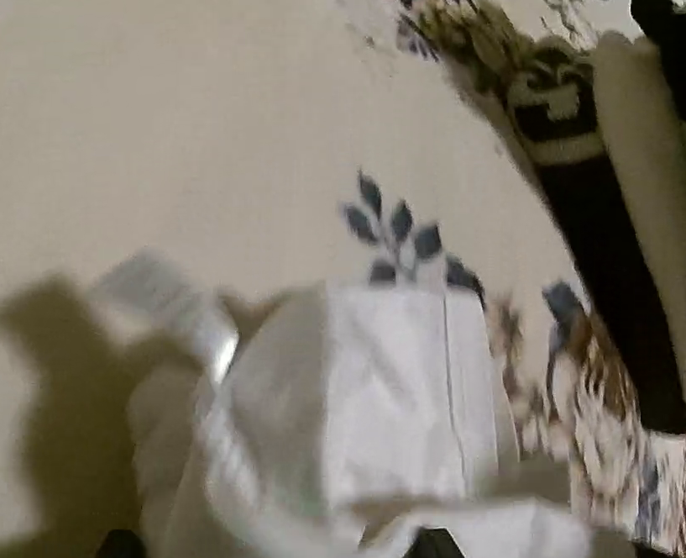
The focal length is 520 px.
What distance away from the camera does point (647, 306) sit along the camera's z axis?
0.359 metres

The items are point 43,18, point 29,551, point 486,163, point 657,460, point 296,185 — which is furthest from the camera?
point 657,460

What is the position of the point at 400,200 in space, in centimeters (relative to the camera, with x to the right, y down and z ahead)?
(2.5, -3.5, 22.6)

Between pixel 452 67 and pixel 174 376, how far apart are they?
282 mm

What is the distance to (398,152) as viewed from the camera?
23.7cm

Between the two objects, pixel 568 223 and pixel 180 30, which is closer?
pixel 180 30

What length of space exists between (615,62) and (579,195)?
105 millimetres

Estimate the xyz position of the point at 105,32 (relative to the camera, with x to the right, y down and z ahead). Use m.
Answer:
(-0.074, -0.088, 0.147)

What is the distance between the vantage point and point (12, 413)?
0.101 meters

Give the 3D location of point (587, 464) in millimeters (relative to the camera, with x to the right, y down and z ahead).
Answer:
(165, 111, 297)

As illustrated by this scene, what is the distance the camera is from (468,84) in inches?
12.74

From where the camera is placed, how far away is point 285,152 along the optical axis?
18.6 cm

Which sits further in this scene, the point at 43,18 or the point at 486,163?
the point at 486,163

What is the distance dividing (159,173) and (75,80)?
41 millimetres

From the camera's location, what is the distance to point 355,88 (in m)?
0.231

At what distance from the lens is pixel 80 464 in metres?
0.108

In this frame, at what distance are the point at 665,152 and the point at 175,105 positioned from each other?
1.016 ft

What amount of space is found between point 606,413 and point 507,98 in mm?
236

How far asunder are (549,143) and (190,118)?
27.5 centimetres

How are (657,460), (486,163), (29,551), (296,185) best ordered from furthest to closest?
(657,460) > (486,163) > (296,185) > (29,551)

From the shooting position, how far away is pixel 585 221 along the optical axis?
356 millimetres

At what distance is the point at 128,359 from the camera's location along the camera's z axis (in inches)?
4.90
